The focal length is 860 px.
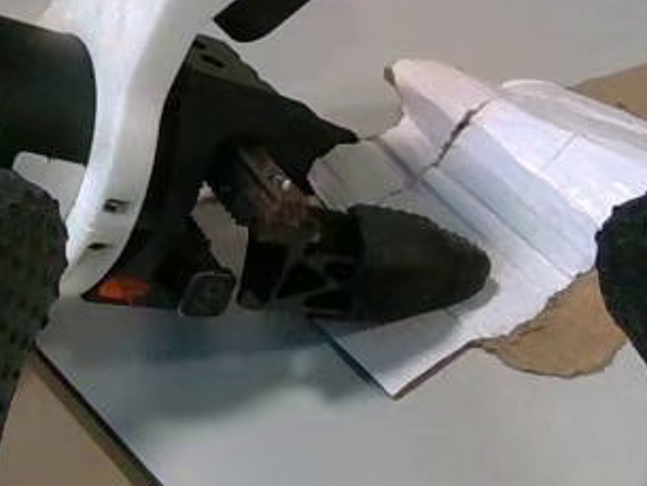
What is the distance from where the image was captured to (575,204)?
23.9cm

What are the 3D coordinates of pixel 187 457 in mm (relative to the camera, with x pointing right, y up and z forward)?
(-32, -49, 205)

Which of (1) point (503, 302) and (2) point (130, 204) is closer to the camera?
(2) point (130, 204)

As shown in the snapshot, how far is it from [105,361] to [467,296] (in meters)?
0.096

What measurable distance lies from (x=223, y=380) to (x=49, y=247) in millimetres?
128

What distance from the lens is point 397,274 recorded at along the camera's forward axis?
211 mm

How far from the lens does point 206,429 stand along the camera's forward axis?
210 mm

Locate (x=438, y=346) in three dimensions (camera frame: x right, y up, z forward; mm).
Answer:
(28, -26, 223)

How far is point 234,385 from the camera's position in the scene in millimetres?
218

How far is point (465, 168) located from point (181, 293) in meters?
0.104

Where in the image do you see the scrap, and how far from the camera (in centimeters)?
[539,166], 24.7 centimeters

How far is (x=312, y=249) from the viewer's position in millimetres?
194

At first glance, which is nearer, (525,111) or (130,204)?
(130,204)

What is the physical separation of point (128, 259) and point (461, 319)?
9.0 centimetres

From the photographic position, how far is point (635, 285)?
0.098 metres

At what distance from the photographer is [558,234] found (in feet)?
0.790

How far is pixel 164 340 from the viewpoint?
0.752ft

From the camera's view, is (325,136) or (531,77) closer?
(325,136)
